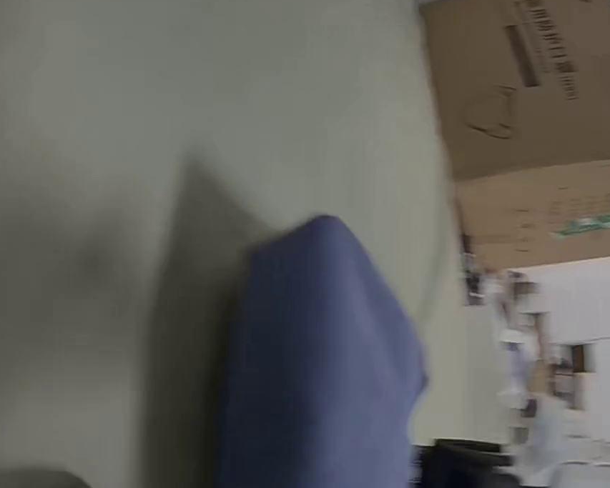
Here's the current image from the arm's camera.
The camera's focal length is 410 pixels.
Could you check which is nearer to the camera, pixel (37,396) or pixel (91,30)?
pixel (37,396)
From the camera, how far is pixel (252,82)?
20.2cm
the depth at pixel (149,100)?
13.7cm
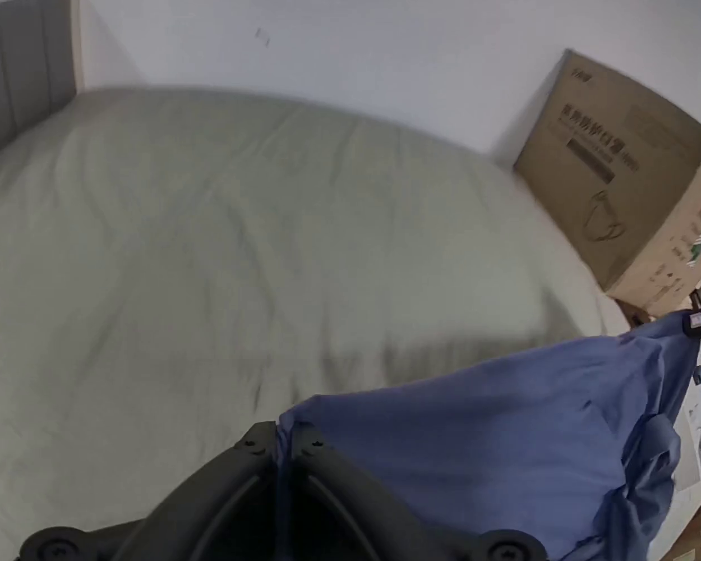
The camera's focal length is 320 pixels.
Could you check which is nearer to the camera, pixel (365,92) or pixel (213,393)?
pixel (213,393)
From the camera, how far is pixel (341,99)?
86.0cm
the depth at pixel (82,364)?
20.9cm
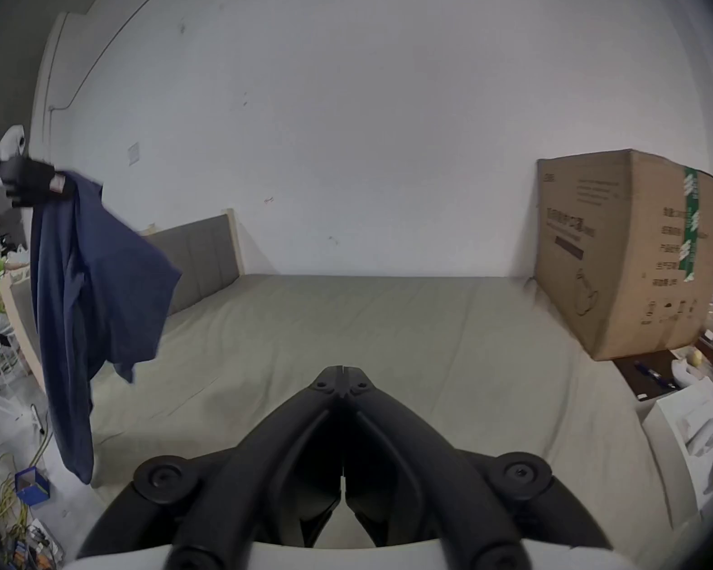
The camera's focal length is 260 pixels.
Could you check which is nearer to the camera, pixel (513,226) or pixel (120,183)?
pixel (513,226)
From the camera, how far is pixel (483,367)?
53.3cm
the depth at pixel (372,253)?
116.2cm
